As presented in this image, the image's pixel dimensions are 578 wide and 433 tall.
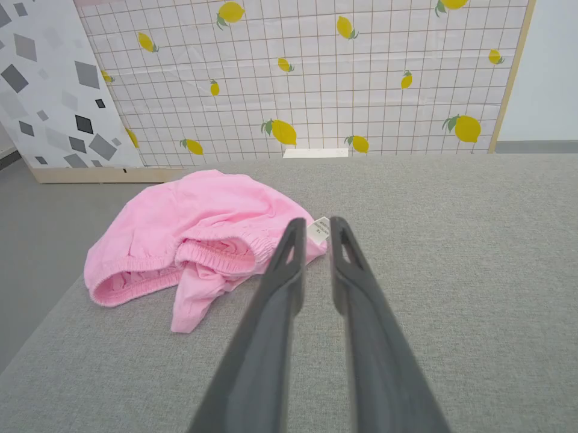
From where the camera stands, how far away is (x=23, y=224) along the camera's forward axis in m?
1.121

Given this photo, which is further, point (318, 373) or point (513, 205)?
point (513, 205)

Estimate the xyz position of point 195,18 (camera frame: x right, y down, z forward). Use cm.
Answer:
(-26.5, -56.0, 81.9)

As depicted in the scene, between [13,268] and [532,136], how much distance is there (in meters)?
1.825

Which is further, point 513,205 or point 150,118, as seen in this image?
point 150,118

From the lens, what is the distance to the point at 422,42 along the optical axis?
0.764m

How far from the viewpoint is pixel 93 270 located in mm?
305

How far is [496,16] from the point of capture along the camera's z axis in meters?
0.696

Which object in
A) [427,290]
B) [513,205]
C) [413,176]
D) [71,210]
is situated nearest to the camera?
[427,290]

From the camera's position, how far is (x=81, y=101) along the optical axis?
1032mm

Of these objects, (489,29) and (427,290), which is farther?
(489,29)

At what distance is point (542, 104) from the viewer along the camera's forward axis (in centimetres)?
94.8

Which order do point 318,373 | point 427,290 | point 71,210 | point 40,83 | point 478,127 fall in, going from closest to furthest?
point 318,373 → point 427,290 → point 478,127 → point 40,83 → point 71,210

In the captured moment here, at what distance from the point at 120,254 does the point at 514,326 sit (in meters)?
0.363

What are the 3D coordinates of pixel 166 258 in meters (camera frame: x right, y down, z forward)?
(-0.119, 0.041, 0.294)

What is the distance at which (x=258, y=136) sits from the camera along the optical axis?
3.359 feet

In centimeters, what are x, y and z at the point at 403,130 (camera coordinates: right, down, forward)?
(36.6, -27.6, 92.3)

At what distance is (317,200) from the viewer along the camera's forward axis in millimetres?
390

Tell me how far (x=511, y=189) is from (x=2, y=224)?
158.2 cm

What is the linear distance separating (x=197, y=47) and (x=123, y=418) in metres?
0.928

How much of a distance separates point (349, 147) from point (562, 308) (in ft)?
2.697

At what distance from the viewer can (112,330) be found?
283 mm

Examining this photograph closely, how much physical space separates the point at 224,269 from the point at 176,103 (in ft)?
2.930
